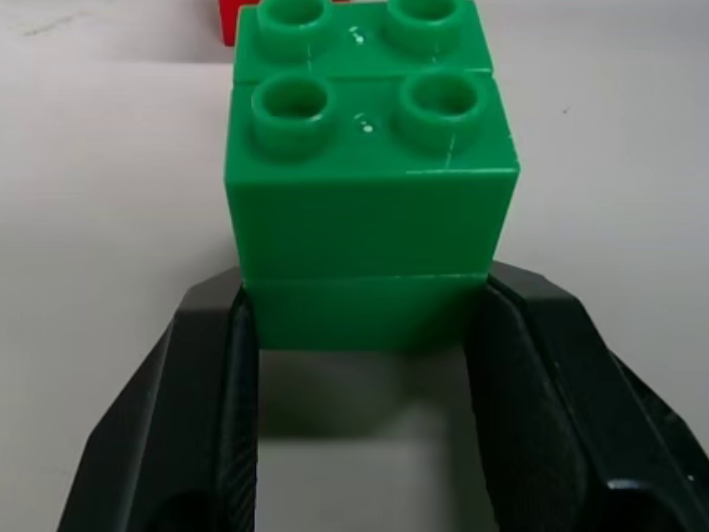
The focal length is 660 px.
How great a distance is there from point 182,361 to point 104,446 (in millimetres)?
12

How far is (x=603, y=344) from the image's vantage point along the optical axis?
0.072 meters

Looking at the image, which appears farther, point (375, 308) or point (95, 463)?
point (375, 308)

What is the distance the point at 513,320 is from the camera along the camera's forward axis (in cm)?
7.9

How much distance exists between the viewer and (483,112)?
2.96 inches

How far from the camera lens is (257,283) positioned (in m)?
0.086

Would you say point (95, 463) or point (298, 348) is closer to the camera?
point (95, 463)

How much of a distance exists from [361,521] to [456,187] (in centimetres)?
4.4

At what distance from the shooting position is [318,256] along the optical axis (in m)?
0.082

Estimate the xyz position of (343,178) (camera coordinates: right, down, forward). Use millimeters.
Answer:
(-1, -10, 74)

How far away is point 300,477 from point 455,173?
0.044 meters

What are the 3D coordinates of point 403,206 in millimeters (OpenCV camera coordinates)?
(6, -7, 77)

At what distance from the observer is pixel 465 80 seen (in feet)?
0.254

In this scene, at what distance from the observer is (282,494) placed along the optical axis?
85mm

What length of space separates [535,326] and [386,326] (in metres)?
0.025

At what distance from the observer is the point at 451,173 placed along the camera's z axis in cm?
7.5

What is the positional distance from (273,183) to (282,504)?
1.63 inches

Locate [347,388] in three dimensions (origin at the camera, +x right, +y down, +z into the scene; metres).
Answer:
(-0.001, 0.017, 0.094)

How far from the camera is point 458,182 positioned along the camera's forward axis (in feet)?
0.247

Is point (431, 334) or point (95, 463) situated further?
point (431, 334)

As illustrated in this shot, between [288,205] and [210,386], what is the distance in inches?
0.89
